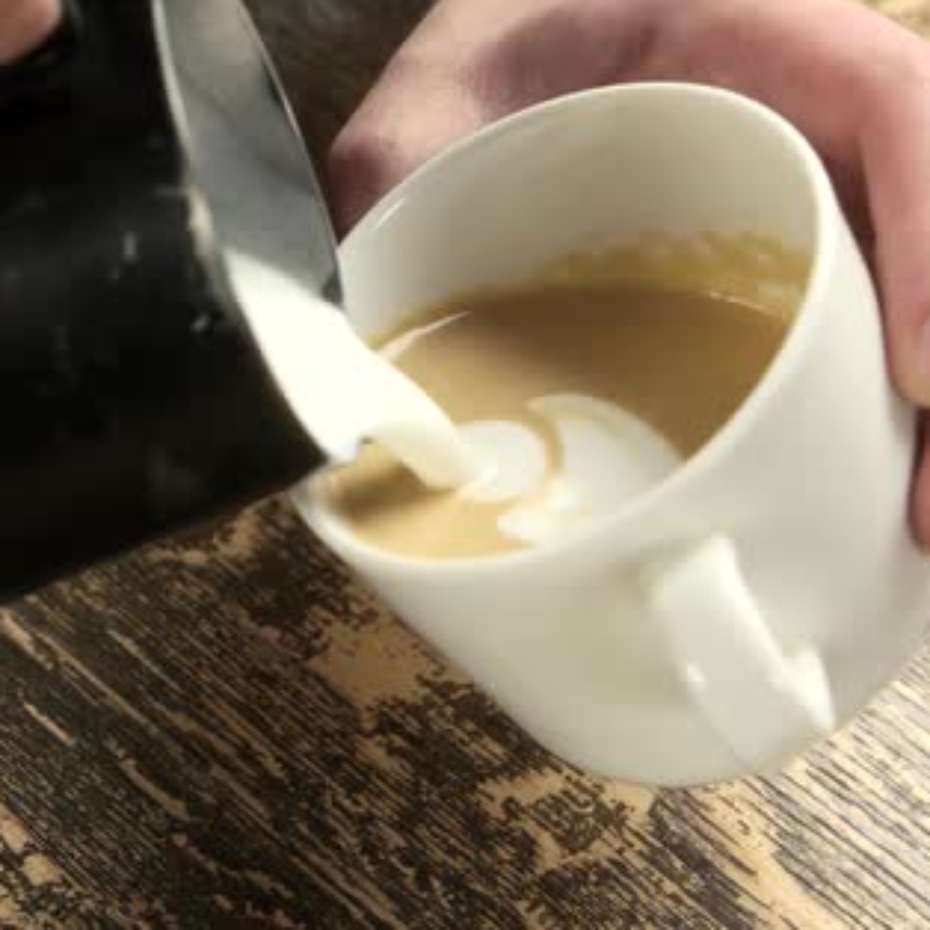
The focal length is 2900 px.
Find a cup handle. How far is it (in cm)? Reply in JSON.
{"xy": [738, 658], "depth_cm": 41.6}
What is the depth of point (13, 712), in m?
0.53
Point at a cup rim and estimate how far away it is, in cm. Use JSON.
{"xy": [718, 439], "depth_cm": 41.7}
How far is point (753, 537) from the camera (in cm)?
42.5
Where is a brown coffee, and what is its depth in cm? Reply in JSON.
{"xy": [579, 368], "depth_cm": 50.3}
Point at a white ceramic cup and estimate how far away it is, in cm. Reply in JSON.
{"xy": [736, 522], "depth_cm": 42.2}
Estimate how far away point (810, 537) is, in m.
0.43
